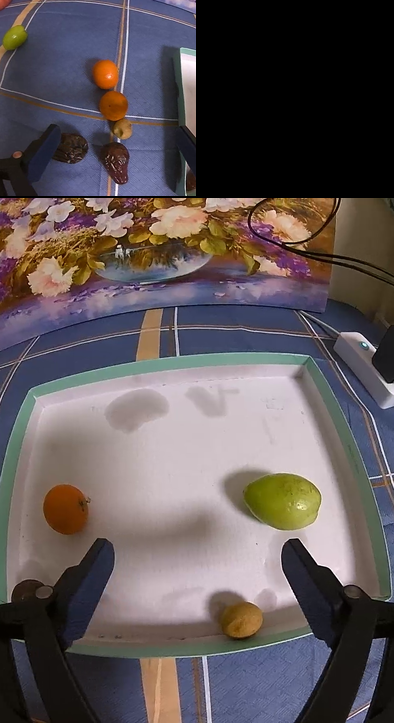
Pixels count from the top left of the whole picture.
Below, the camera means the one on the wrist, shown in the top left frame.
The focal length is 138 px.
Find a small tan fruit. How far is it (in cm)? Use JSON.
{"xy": [123, 128], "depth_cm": 15.8}
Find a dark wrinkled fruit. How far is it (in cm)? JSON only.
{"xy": [115, 164], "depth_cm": 13.3}
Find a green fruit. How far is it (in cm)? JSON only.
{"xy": [15, 38], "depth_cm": 17.8}
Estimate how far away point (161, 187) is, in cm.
14.7
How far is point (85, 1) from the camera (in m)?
0.265
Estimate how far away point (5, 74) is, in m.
0.176
